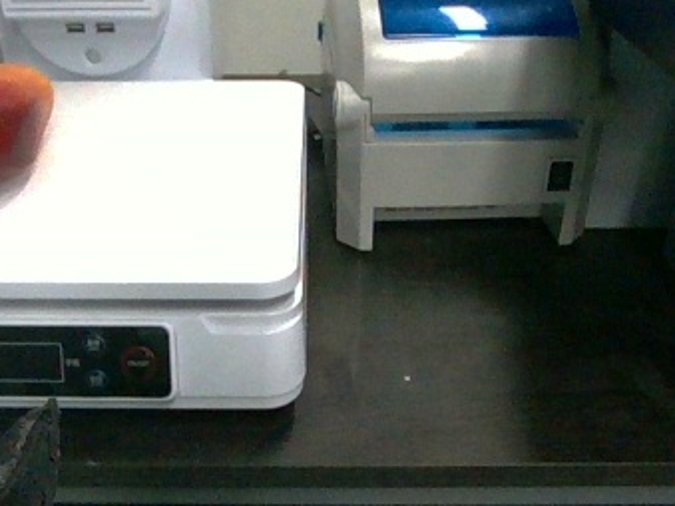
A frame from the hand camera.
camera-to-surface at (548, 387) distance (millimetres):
445
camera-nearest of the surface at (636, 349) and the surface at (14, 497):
surface at (14, 497)
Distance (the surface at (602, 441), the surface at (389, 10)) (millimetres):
286
